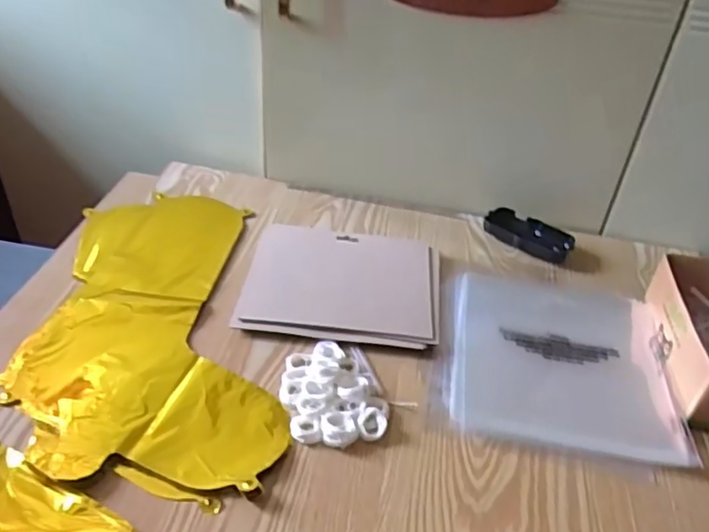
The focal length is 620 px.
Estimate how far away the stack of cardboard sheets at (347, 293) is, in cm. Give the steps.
Endpoints: (246, 276), (438, 300)
Real size: about 21.1 cm
Apparent size = sqrt((438 - 246)^2 + (300 - 276)^2) = 193 px
Depth = focal length * real size / apparent size = 620 * 21.1 / 193 = 67.8 cm
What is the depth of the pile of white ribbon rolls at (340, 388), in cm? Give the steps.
Endpoints: (280, 402), (387, 402)
Real size: about 9.5 cm
Apparent size = 387 - 280 = 107 px
Depth = focal length * real size / apparent size = 620 * 9.5 / 107 = 55.0 cm
